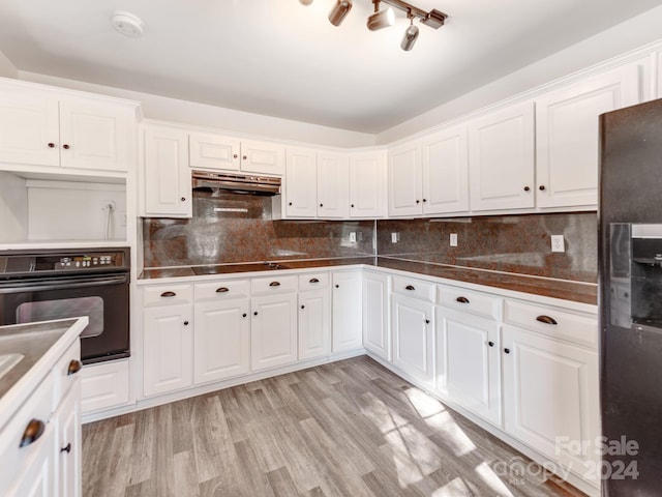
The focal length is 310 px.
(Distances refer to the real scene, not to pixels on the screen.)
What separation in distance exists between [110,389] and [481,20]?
327cm

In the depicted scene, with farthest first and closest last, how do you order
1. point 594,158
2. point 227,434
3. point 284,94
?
point 284,94
point 227,434
point 594,158

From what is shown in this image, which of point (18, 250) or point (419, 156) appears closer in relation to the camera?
point (18, 250)

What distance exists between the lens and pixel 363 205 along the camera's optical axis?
3229 mm

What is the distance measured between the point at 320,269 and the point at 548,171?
181 cm

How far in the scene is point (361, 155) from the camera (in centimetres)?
320

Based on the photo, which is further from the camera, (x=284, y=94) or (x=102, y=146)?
(x=284, y=94)

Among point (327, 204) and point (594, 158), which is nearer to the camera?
point (594, 158)

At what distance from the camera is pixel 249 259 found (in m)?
3.12

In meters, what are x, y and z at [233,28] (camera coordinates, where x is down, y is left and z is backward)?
(-1.31, 0.58, -1.82)

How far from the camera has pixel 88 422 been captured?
6.64 ft

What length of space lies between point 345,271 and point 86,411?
2149 millimetres

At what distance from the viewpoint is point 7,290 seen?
5.72 feet

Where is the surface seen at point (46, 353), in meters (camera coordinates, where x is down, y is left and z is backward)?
(0.29, 0.78, -0.84)

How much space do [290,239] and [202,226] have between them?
900 millimetres

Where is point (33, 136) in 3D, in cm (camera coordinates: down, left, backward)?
(-68, 181, -186)

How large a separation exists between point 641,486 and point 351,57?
101 inches

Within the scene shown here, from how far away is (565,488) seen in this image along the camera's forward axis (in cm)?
150

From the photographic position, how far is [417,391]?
238 cm

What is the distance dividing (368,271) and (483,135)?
147 cm

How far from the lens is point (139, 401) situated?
217 centimetres

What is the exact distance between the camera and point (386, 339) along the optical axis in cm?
273

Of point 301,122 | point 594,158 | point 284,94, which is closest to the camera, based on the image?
point 594,158
